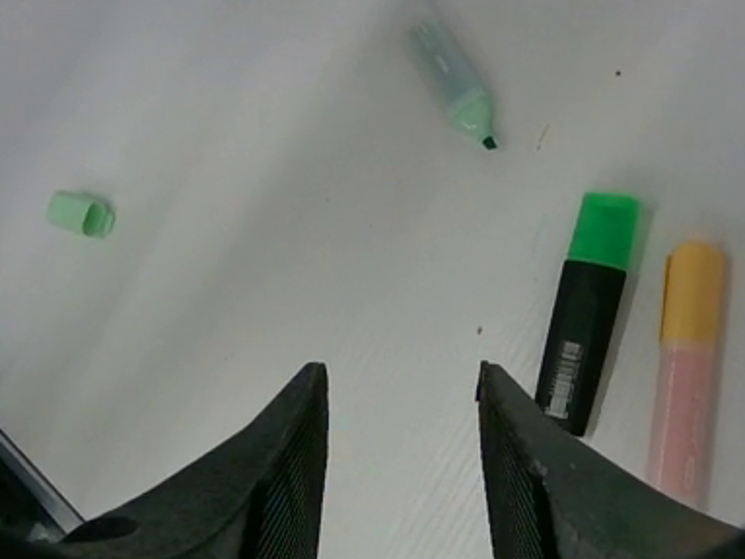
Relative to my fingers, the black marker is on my right.
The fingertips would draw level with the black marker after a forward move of 13.4 cm.
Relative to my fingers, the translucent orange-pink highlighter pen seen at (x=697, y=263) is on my right.
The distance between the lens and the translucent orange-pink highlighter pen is 30.3 cm.
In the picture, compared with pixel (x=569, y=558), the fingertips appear higher.
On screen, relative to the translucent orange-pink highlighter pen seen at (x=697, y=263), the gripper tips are lower.
